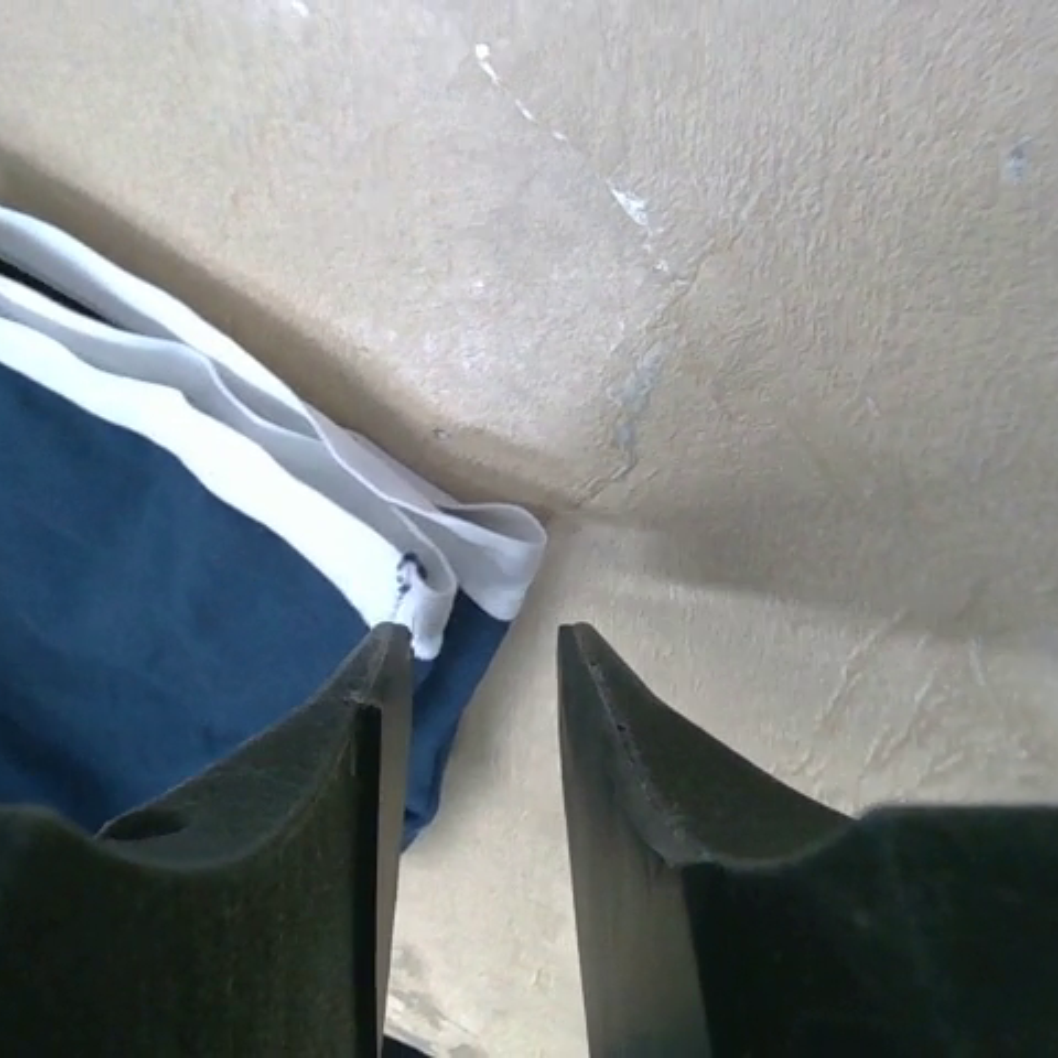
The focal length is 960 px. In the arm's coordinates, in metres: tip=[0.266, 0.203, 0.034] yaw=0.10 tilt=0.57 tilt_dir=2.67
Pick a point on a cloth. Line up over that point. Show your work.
Cloth: at (175, 538)
Where the gripper would land: (540, 576)
Gap right in the image ≈ -0.084 m
Gap up in the image ≈ -0.017 m (measured in the arm's xy plane; from this camera angle, the point appears above the landing spot)
Image right, in the arm's axes = (cos(yaw), sin(yaw)) = (cos(0.10), sin(0.10)) = (0.995, 0.100)
Image up, in the arm's axes = (-sin(yaw), cos(yaw)) = (-0.100, 0.995)
Move = gap right × image right + gap up × image up = -0.084 × (0.995, 0.100) + (-0.017) × (-0.100, 0.995) = (-0.082, -0.025) m
New position = tip + move = (0.266, 0.203) + (-0.082, -0.025) = (0.184, 0.178) m
Distance to move = √((-0.082)² + (-0.025)²) = 0.086 m
Lined up to begin with (within 0.02 m)? 0.086 ≥ 0.02, so no
